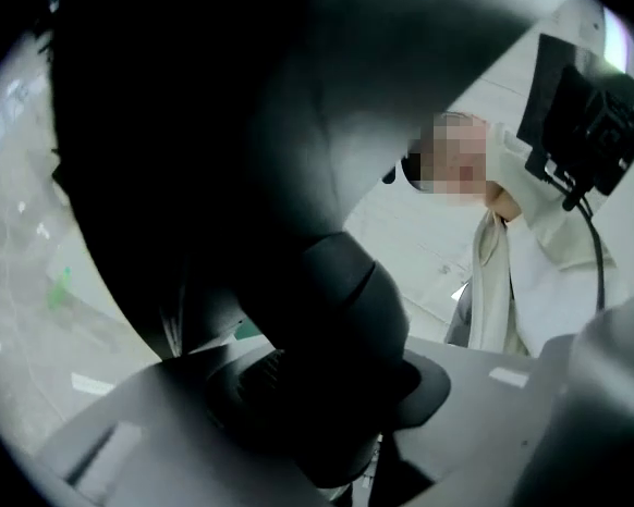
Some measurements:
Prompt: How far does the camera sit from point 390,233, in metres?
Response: about 2.42 metres

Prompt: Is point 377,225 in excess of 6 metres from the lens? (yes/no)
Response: no

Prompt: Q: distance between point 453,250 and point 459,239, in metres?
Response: about 0.19 metres

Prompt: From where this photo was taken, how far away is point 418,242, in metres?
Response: about 2.12 metres

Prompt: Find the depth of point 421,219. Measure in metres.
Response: about 1.89 metres

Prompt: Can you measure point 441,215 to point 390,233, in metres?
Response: about 0.85 metres

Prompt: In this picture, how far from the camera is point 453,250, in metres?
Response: about 1.76 metres

